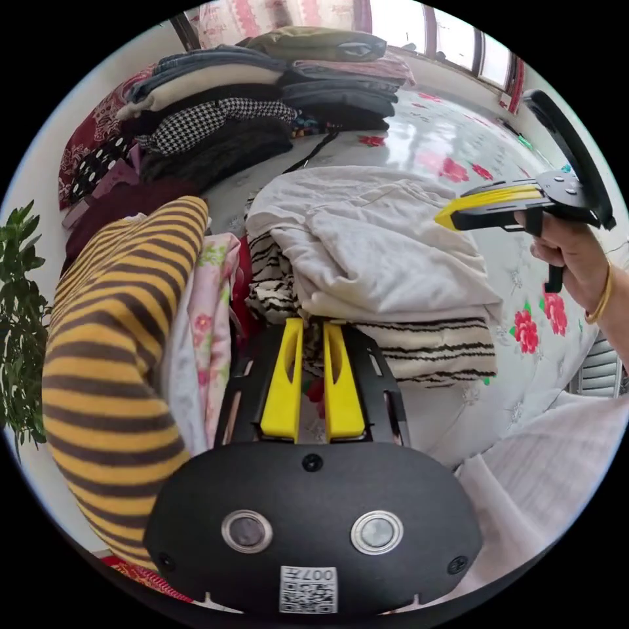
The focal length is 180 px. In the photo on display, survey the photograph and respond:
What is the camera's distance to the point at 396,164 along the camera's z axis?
1.182 ft
